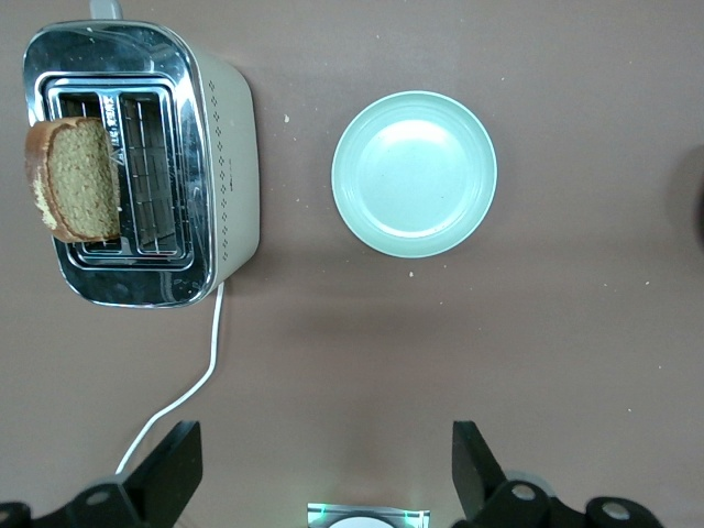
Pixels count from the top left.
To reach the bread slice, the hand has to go left.
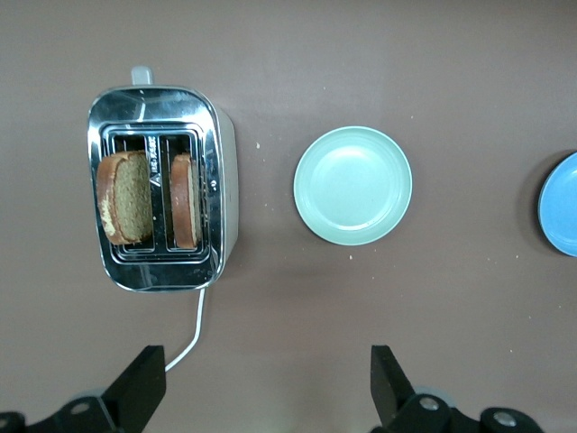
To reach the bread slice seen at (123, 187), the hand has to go left.
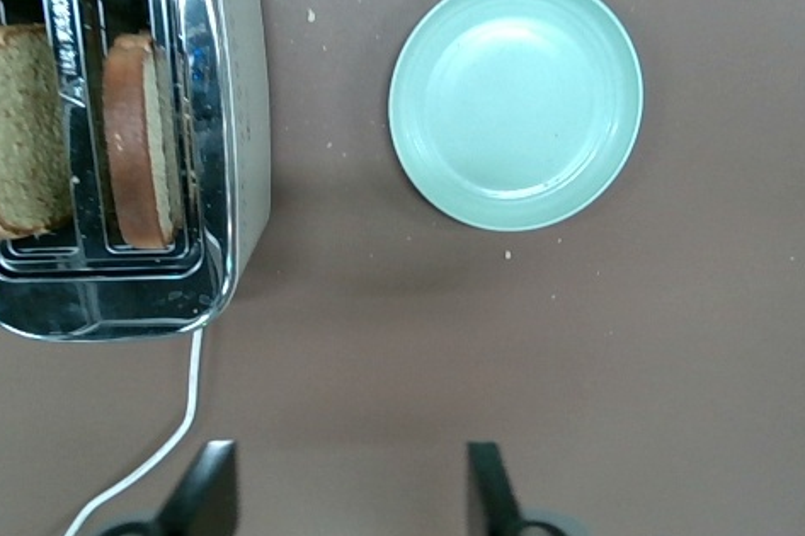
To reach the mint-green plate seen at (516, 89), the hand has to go right.
